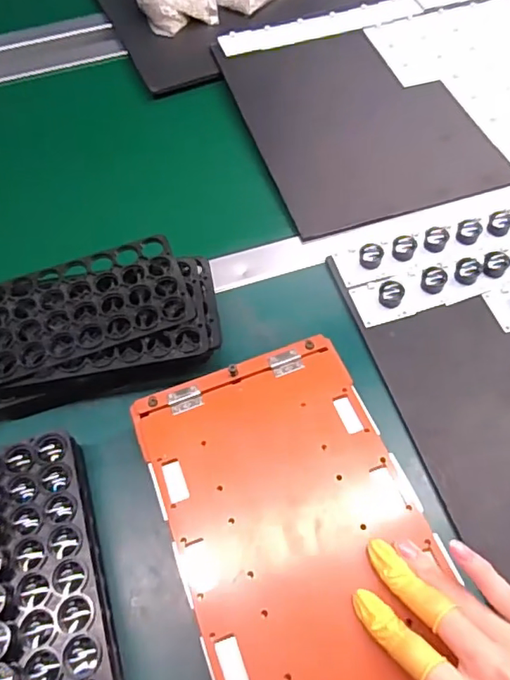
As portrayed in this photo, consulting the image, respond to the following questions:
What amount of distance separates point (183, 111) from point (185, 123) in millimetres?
16

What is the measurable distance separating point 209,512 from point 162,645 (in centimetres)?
9.8

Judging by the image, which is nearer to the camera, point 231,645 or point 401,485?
point 231,645

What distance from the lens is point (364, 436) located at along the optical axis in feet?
1.267

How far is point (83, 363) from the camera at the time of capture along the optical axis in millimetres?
427

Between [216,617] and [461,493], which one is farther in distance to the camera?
[461,493]

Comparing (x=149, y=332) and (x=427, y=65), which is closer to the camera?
(x=149, y=332)

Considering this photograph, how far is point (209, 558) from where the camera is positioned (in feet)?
1.133

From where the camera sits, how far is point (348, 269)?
20.10 inches

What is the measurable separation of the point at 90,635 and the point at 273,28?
2.368 ft

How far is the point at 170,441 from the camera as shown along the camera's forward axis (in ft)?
1.282

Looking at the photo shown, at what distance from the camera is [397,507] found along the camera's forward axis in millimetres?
358

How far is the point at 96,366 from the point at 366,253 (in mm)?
264

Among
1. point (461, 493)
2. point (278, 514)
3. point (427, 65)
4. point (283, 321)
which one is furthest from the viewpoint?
point (427, 65)

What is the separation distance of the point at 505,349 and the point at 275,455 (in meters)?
0.227

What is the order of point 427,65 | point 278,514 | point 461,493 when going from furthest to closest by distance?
point 427,65
point 461,493
point 278,514

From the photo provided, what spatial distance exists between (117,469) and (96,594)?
102 mm

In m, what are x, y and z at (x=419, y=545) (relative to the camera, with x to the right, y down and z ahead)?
(0.106, 0.132, 0.342)

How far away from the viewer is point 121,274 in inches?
18.14

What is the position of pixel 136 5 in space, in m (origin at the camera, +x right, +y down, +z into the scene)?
(-0.169, -0.477, 0.763)

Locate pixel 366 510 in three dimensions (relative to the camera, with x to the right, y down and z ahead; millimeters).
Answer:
(75, 115, 358)

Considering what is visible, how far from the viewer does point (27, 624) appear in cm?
33.2

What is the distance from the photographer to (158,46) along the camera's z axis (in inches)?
28.65
